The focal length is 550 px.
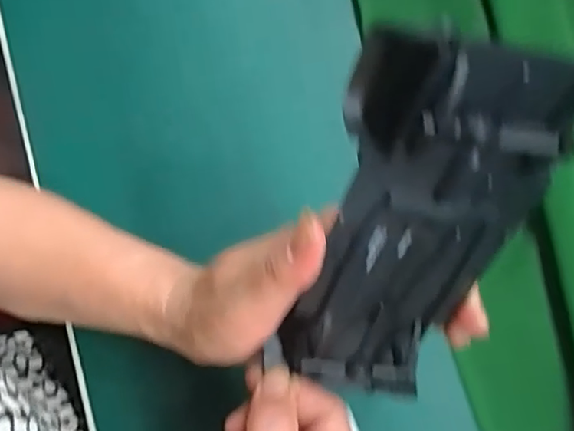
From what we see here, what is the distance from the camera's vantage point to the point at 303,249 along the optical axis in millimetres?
195

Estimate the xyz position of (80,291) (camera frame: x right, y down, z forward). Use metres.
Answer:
(-0.105, 0.039, 0.289)

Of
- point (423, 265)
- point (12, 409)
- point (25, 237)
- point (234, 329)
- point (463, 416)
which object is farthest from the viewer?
point (463, 416)

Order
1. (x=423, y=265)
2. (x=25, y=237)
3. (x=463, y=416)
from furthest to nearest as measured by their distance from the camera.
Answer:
(x=463, y=416)
(x=25, y=237)
(x=423, y=265)

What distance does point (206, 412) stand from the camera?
34.9 centimetres

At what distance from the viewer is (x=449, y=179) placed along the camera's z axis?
0.581ft

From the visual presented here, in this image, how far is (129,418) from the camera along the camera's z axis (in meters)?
0.34

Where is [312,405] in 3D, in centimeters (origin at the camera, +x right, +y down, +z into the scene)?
(1.2, 8.6, 25.1)

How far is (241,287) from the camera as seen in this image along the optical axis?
22.1 centimetres

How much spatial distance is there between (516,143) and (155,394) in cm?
27.8

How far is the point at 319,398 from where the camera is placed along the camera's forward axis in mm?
252

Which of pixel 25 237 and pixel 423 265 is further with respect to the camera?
pixel 25 237

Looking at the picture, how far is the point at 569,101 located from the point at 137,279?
207 mm

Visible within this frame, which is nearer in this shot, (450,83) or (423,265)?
(450,83)

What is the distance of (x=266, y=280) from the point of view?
210 millimetres

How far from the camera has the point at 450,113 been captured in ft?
0.48

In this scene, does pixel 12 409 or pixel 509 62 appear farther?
pixel 12 409

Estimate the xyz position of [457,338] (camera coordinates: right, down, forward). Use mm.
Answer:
(73, 53, 235)

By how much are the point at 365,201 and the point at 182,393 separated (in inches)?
8.88

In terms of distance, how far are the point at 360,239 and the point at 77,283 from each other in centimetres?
16.3

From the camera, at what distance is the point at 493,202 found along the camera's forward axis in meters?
0.18

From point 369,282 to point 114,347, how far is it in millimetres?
203

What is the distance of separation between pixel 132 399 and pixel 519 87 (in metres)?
0.29
